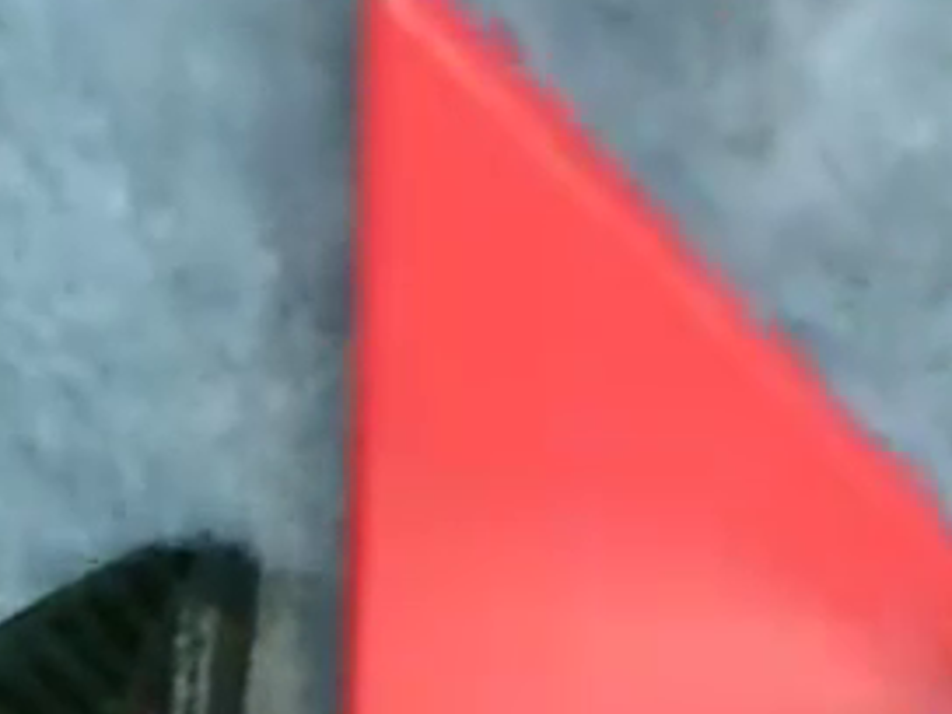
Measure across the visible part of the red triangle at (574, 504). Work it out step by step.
Real span: about 3.9 cm
Endpoints: (350, 499), (934, 514)
Span in pixels = sqrt((934 - 350)^2 + (514 - 499)^2) = 584 px
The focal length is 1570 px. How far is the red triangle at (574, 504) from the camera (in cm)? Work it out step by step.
Distance = focal length * real span / span in pixels = 1570 * 3.9 / 584 = 10.5 cm
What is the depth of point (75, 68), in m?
0.10
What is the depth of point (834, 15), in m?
0.09
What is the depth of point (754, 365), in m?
0.10
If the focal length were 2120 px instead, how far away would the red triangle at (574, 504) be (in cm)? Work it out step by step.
Distance = focal length * real span / span in pixels = 2120 * 3.9 / 584 = 14.2 cm
